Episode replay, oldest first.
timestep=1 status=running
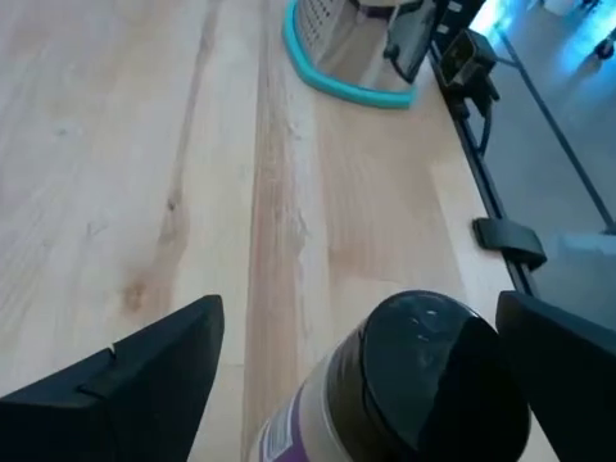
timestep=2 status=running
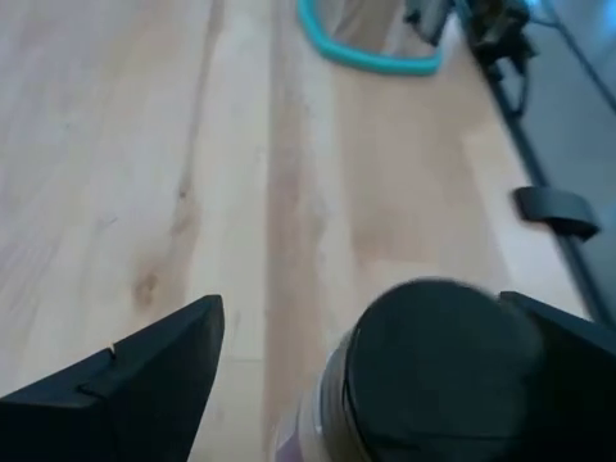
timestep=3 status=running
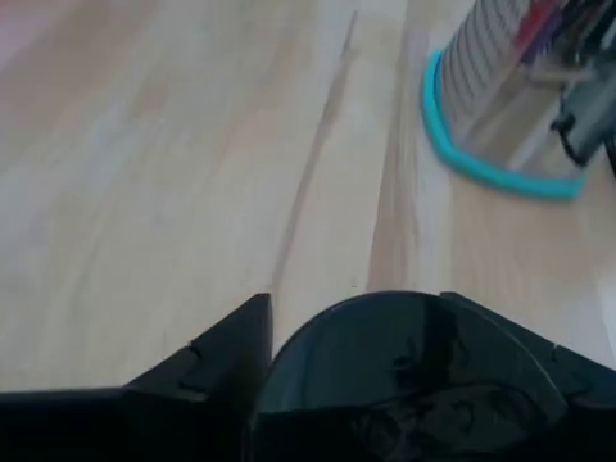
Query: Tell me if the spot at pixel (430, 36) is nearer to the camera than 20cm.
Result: No.
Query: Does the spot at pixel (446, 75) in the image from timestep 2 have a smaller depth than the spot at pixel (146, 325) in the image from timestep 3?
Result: No.
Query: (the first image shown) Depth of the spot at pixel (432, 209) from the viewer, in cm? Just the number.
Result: 27.3
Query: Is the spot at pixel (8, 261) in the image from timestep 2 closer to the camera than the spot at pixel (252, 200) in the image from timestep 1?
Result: Yes.
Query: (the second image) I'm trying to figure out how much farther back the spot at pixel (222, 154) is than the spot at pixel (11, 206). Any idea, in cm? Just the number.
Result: 4.8
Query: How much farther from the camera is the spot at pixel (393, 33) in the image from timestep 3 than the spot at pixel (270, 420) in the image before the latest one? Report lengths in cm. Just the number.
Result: 20.8
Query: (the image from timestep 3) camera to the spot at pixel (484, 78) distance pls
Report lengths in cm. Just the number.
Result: 25.4
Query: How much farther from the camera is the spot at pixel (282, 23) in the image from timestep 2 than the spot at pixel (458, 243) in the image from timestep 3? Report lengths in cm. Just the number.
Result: 9.5
